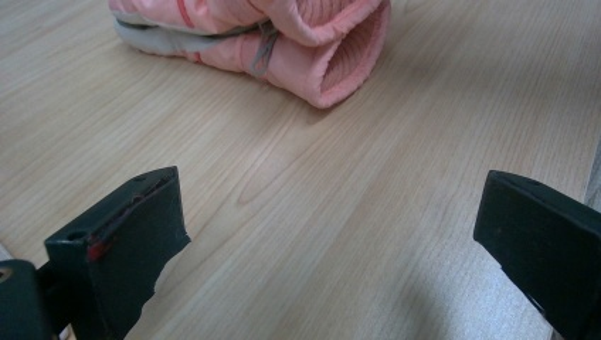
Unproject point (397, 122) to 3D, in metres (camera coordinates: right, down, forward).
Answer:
(0.052, -0.026, 0.165)

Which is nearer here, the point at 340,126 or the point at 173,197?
the point at 173,197

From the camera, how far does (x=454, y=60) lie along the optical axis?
0.620ft

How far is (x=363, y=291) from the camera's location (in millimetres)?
118

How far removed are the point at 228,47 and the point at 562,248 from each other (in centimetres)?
18.3

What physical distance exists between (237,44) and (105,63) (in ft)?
0.392

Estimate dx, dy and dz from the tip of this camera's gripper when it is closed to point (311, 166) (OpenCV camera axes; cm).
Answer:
(-0.4, -0.9, 4.1)

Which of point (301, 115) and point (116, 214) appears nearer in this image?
point (116, 214)

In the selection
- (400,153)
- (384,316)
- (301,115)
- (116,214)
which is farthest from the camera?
(301,115)

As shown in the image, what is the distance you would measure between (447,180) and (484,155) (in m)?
0.025

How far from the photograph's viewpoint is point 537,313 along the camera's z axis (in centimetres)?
10.8

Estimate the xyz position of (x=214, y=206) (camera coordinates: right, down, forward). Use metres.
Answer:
(-0.041, 0.017, 0.147)

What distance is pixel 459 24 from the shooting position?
210mm

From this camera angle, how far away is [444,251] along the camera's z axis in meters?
0.123

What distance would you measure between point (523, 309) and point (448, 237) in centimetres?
3.4

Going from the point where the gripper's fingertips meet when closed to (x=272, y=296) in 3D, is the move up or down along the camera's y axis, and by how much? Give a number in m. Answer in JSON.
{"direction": "down", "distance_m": 0.042}

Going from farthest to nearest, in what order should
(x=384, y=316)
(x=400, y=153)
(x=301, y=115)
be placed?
(x=301, y=115) → (x=400, y=153) → (x=384, y=316)

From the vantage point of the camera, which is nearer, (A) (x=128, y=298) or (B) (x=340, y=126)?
(A) (x=128, y=298)

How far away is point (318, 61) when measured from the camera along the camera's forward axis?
0.154 metres

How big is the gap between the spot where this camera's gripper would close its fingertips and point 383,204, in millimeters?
38

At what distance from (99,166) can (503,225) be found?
189mm

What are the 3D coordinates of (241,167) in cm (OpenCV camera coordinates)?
(-3.0, -0.1, 15.9)

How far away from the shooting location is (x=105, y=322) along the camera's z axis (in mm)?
60

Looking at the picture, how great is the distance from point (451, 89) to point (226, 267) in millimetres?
153

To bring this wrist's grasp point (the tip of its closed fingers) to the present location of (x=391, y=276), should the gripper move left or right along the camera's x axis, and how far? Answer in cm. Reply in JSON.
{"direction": "right", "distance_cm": 2.6}

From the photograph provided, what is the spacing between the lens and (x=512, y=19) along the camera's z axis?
0.679ft

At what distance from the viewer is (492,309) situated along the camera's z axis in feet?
0.359
